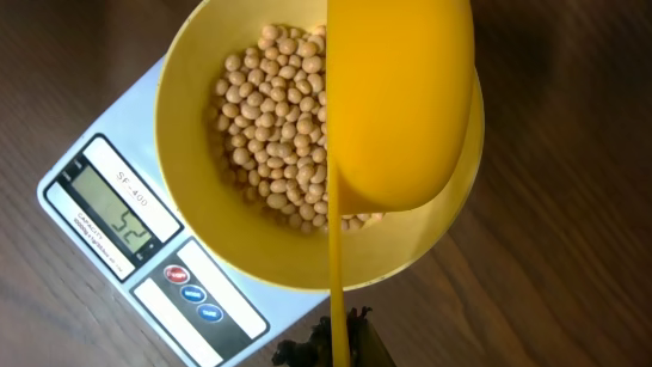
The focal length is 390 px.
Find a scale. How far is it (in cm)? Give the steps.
Pixel: (213, 311)
Endpoints: (94, 122), (255, 350)
Size in pixels = √((255 - 94)² + (350 - 122)²) = 279 px
True size ≈ 15.2 cm
Distance = focal length · true size / size in pixels = 390 · 15.2 / 279 = 21.2 cm
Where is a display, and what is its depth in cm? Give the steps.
Pixel: (88, 184)
Endpoints: (80, 174), (142, 244)
Size in pixels = √((142 - 80)² + (244 - 174)²) = 94 px
True size ≈ 5.0 cm
Distance = focal length · true size / size in pixels = 390 · 5.0 / 94 = 20.7 cm
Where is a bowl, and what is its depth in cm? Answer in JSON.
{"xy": [277, 255], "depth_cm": 16.4}
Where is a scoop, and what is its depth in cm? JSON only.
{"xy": [399, 41], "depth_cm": 9.0}
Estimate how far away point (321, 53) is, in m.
0.164
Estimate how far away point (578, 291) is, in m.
0.230
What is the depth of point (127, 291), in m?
0.224
